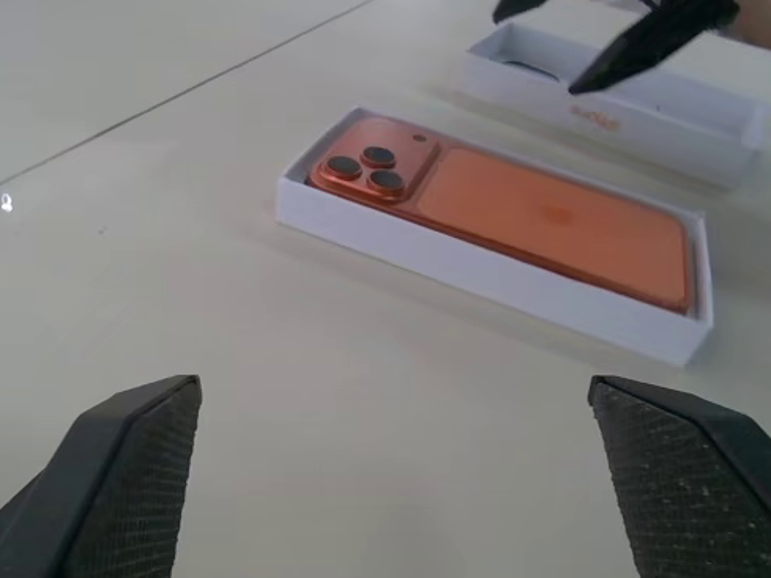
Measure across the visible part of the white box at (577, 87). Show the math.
Actual size ≈ 18.2 cm
Edges: (470, 49), (757, 151)
Size in the image = √((757 - 470)² + (151 - 49)²) = 305 px
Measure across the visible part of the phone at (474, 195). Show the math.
Actual size ≈ 15.9 cm
Edges: (330, 146), (691, 269)
Size in the image = √((691 - 330)² + (269 - 146)²) = 381 px
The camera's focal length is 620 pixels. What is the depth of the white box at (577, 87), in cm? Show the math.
Distance = focal length × actual size / size in the image = 620 × 18.2 / 305 = 37.0 cm
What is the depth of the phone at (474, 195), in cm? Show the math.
Distance = focal length × actual size / size in the image = 620 × 15.9 / 381 = 25.9 cm
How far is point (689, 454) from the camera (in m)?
0.075
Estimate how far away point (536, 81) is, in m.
0.384
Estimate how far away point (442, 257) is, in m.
0.243
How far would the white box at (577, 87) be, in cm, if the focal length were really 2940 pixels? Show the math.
Distance = focal length × actual size / size in the image = 2940 × 18.2 / 305 = 175.4 cm
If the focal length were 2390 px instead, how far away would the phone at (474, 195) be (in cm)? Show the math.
Distance = focal length × actual size / size in the image = 2390 × 15.9 / 381 = 99.7 cm
